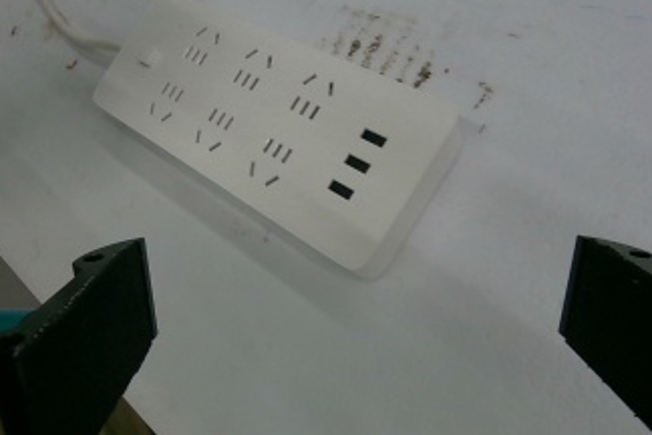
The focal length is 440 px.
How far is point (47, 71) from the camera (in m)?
0.35
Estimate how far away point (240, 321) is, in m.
0.23
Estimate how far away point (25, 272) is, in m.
0.30
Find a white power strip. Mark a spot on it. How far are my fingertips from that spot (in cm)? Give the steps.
Where the fingertips would meet: at (343, 252), depth ≈ 11.2 cm
White power strip: at (320, 139), depth ≈ 20.9 cm
Forward = object depth - fingertip depth = 20.9 - 11.2 = 9.7 cm
Right of the fingertips ≈ -0.3 cm
Down from the fingertips ≈ -4.8 cm
Total distance = sqrt(forward^2 + right^2 + down^2) = sqrt(9.7^2 + (-0.3)^2 + (-4.8)^2) = 10.8 cm
